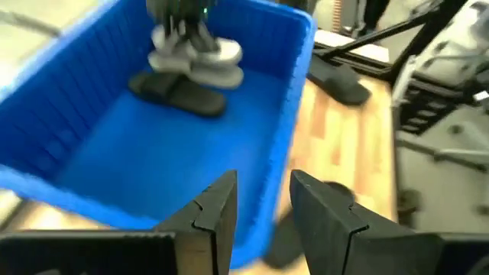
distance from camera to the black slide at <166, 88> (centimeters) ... 60
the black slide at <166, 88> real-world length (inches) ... 10
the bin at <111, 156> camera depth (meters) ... 0.55
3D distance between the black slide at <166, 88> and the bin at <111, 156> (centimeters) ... 20
